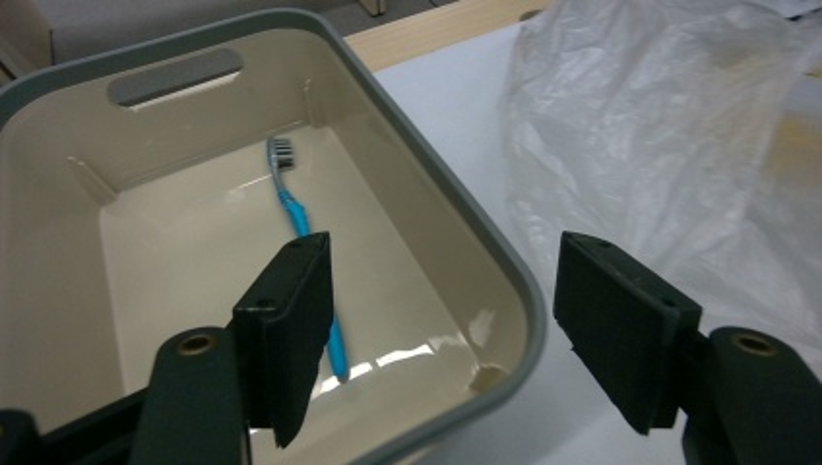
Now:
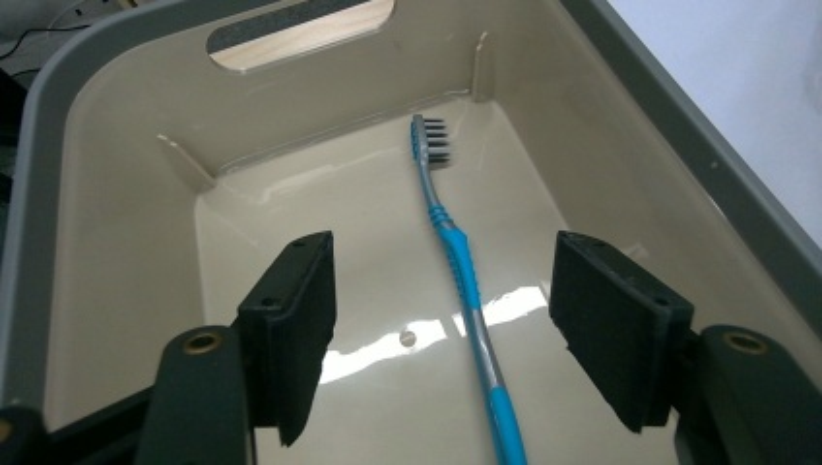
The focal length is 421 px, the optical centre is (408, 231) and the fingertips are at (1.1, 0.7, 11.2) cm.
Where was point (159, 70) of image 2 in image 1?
[70, 109]
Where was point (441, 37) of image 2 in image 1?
[276, 83]
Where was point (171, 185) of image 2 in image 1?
[80, 198]
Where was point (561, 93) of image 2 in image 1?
[366, 122]
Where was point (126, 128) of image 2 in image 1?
[43, 150]
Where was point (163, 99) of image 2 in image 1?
[73, 130]
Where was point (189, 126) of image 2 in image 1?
[94, 151]
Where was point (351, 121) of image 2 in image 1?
[224, 146]
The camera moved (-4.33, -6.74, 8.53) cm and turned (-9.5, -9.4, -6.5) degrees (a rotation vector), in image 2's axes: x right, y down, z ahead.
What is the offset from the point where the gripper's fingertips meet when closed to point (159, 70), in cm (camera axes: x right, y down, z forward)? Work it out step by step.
Match in image 1: (70, 109)
Lens distortion: small
Corrected for the turn = (70, 109) rotated by (9.5, 9.4, 6.5) degrees = (172, 14)
Shift in y = 14 - 70 = -56 px
Pixels from centre = 14 - 231 = -217 px
Depth = (focal length · move down - pixels from centre · move ahead) / shift = (421 · (-6.74) - (-217) · 8.53) / (-56) = (-2837.54 - (-1851.01)) / (-56) = -986.53 / (-56) = 17.6 cm
Right of the camera ≈ -10.5 cm
Down from the camera ≈ -6.9 cm
Offset = (right, down, depth) - fingertips = (-10.5, -6.9, 17.6) - (1.1, 0.7, 11.2) = (-11.6, -7.6, 6.4) cm
Between the fingers? no
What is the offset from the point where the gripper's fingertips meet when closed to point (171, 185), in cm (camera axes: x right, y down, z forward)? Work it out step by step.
Match in image 1: (80, 198)
Lens distortion: small
Corrected for the turn = (80, 198) rotated by (9.5, 9.4, 6.5) degrees = (180, 102)
Shift in y = 102 - 185 = -83 px
Pixels from centre = 102 - 231 = -129 px
Depth = (focal length · move down - pixels from centre · move ahead) / shift = (421 · (-6.74) - (-129) · 8.53) / (-83) = (-2837.54 - (-1100.37)) / (-83) = -1737.17 / (-83) = 20.9 cm
Right of the camera = (x - centre x) · depth / focal length = (171 - 408) · 20.9 / 421 = -11.8 cm
Down from the camera = (y - centre y) · depth / focal length = (185 - 231) · 20.9 / 421 = -2.3 cm
Offset = (right, down, depth) - fingertips = (-11.8, -2.3, 20.9) - (1.1, 0.7, 11.2) = (-12.9, -3.0, 9.7) cm
Between the fingers? no
